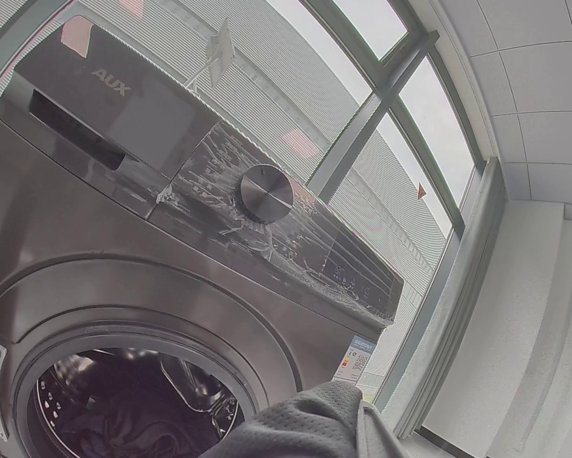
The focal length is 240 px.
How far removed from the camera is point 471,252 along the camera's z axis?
162.2 cm

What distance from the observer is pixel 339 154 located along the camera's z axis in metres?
1.147

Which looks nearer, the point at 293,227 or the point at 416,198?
the point at 293,227

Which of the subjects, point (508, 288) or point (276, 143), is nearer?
point (276, 143)

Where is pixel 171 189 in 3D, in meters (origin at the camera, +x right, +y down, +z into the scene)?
(-0.102, -0.037, 0.214)

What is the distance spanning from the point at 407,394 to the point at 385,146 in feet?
5.866

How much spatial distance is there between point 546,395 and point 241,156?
2.712 m

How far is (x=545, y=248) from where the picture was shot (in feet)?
4.968

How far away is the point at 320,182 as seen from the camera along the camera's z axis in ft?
3.642

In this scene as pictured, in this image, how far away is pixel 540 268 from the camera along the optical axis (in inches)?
57.96

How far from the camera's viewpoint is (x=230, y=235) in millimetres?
240

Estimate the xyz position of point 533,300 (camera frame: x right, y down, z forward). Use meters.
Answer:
(2.261, 0.570, 1.388)

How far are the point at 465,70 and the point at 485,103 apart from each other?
1.151 feet

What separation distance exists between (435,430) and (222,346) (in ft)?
8.109

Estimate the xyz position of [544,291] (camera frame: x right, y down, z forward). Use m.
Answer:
(2.364, 0.472, 1.346)

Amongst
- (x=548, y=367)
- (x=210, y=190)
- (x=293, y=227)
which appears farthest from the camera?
(x=548, y=367)

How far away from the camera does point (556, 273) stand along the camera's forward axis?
1.365m

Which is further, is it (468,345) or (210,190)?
(468,345)

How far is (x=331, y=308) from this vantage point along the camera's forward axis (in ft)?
0.990

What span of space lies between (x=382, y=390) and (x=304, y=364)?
1877 millimetres

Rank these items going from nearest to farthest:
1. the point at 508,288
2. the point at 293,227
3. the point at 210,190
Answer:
the point at 210,190 → the point at 293,227 → the point at 508,288

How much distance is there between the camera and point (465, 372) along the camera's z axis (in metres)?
1.528

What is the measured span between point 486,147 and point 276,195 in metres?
2.708
